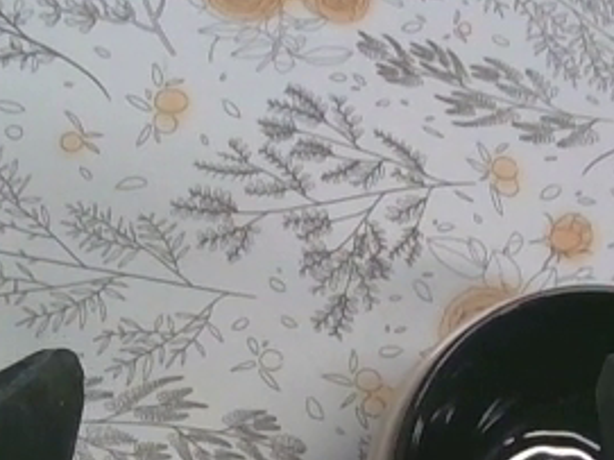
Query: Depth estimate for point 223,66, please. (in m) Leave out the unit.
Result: 0.372
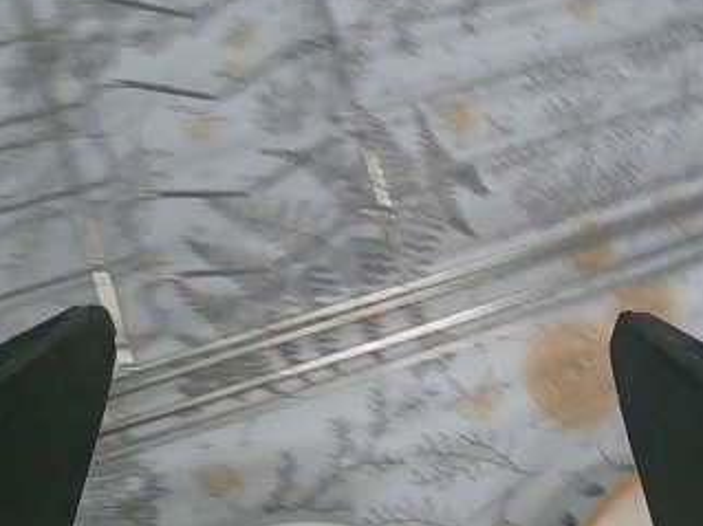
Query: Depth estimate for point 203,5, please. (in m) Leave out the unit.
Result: 0.352
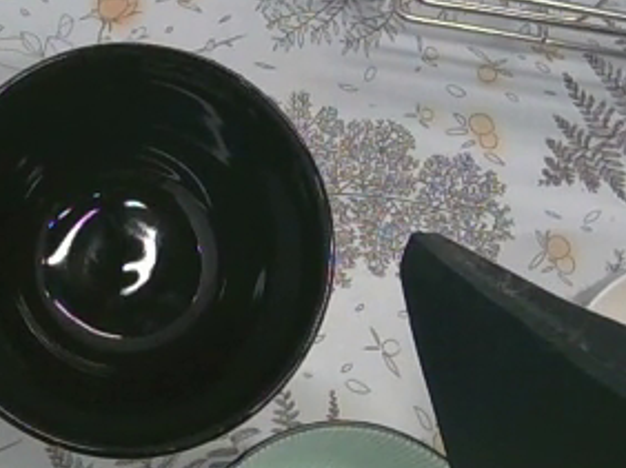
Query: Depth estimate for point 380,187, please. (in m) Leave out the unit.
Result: 0.371
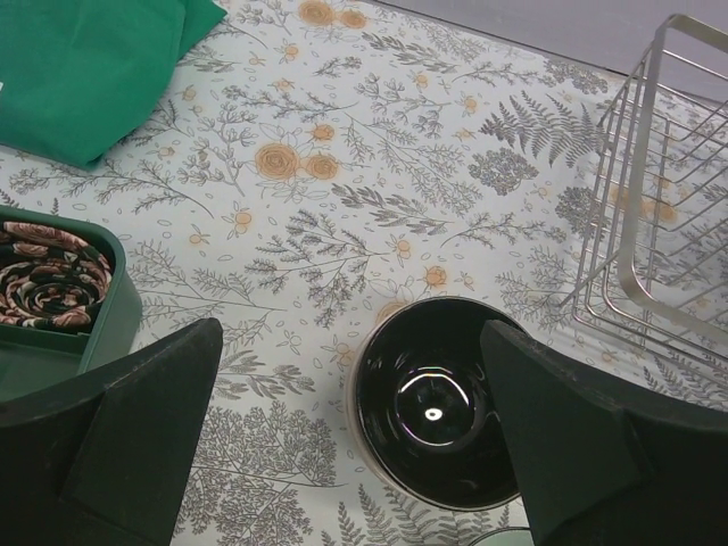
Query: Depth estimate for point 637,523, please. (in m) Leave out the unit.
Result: 0.071
